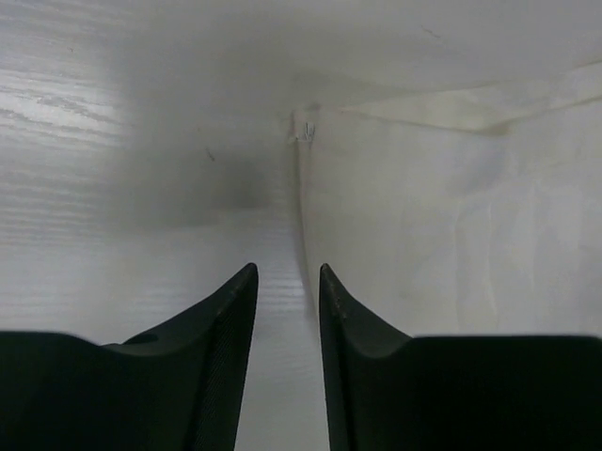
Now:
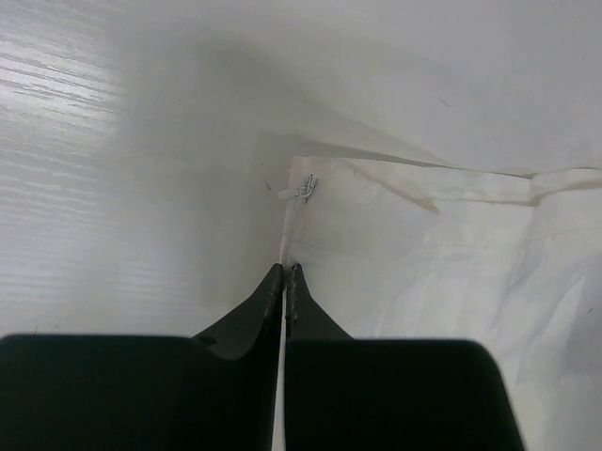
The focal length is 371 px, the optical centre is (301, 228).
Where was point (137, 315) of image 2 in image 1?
[61, 327]
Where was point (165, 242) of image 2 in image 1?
[81, 234]
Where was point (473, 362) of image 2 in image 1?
on the gripper
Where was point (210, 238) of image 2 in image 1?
[140, 224]
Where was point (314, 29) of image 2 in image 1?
out of view
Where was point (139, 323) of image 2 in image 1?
hidden
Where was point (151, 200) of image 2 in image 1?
[53, 180]
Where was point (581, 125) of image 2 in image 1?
out of view
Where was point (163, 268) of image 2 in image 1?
[84, 266]
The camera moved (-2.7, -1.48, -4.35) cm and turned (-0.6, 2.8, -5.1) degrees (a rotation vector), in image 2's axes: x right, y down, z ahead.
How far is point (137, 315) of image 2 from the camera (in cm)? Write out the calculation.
Same point in image 1: (61, 327)
Lens distortion: small
Corrected for the turn = (61, 327) rotated by (0.6, -2.8, 5.1) degrees = (27, 303)
Parallax in x = 27 - 137 = -110 px
Pixels from centre = 27 - 301 = -274 px
Depth = (focal length * move right - pixels from centre * move ahead) / parallax = (371 * (-2.7) - (-274) * (-4.35)) / (-110) = (-1001.7 - 1191.9) / (-110) = -2193.6 / (-110) = 19.9 cm
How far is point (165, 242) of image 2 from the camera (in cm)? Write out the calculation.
Same point in image 1: (81, 234)
Lens distortion: small
Corrected for the turn = (81, 234) rotated by (0.6, -2.8, 5.1) degrees = (56, 209)
Parallax in x = 56 - 165 = -109 px
Pixels from centre = 56 - 301 = -245 px
Depth = (focal length * move right - pixels from centre * move ahead) / parallax = (371 * (-2.7) - (-245) * (-4.35)) / (-109) = (-1001.7 - 1065.75) / (-109) = -2067.45 / (-109) = 19.0 cm
